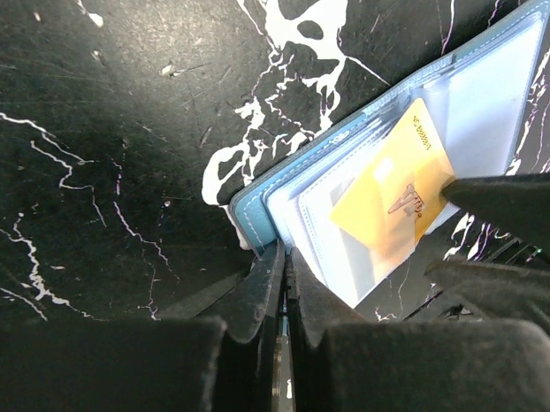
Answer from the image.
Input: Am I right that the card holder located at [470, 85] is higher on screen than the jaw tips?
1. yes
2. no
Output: 1.
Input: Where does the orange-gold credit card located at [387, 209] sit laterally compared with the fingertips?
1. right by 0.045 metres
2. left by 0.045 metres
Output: 1.
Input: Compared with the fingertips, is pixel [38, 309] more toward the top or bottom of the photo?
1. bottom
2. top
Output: 1.
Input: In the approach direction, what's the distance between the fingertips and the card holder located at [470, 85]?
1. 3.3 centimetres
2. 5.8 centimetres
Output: 2.
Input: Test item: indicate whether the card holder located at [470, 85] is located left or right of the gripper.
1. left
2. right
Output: 2.
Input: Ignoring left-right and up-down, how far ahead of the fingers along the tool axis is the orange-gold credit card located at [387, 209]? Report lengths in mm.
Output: 21 millimetres
